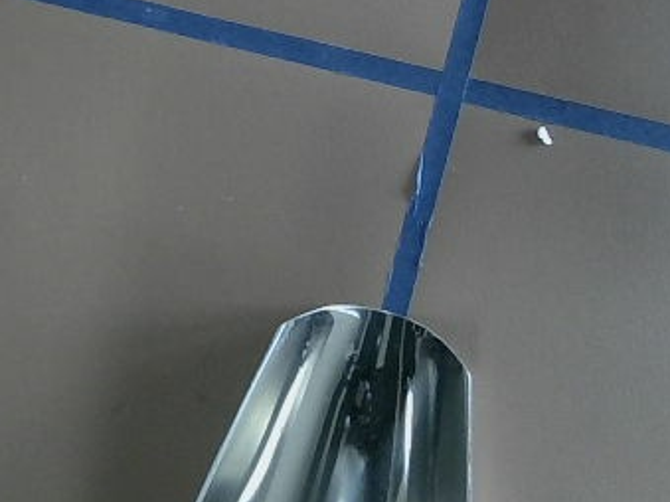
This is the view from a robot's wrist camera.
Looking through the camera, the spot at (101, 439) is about 0.352 m away.
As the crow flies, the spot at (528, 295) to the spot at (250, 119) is 0.125 m.
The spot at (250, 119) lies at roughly 0.353 m from the camera.
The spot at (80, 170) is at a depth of 0.358 m.
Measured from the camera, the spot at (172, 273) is 0.353 m away.
